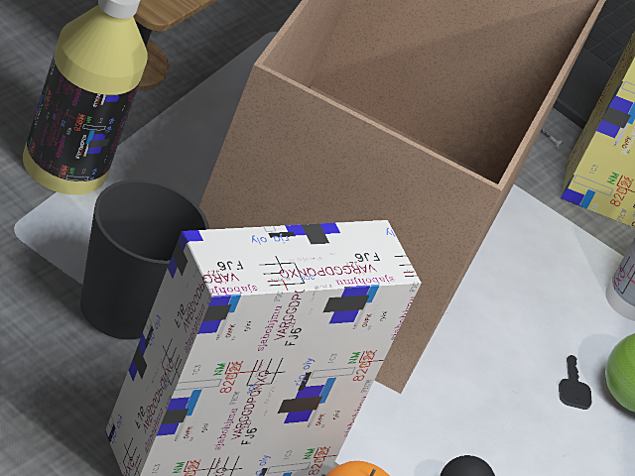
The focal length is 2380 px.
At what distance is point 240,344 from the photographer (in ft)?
5.221

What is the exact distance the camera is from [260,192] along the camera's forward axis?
1.774 meters

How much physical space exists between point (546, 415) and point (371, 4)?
0.386 metres

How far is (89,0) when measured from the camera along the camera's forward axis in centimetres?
206.9

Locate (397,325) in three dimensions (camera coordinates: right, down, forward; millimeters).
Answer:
(55, 61, 1643)

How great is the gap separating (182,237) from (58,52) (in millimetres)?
296

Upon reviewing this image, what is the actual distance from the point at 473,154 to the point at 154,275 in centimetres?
42.6

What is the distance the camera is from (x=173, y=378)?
160.3 centimetres

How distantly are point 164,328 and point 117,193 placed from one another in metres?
0.186

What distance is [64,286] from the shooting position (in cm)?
180.7

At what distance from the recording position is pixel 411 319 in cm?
179.0

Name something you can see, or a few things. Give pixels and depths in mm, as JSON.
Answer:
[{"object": "box", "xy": [261, 349], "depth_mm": 1604}, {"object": "bottle", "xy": [86, 99], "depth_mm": 1814}]

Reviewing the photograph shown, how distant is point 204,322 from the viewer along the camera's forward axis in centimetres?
155.9

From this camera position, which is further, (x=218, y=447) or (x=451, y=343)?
(x=451, y=343)

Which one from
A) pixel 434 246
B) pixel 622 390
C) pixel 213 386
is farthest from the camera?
pixel 622 390

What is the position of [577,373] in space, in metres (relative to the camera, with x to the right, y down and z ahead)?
(0.210, 0.109, 1.912)

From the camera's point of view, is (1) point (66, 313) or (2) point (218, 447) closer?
(2) point (218, 447)

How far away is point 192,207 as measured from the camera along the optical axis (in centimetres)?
177.1
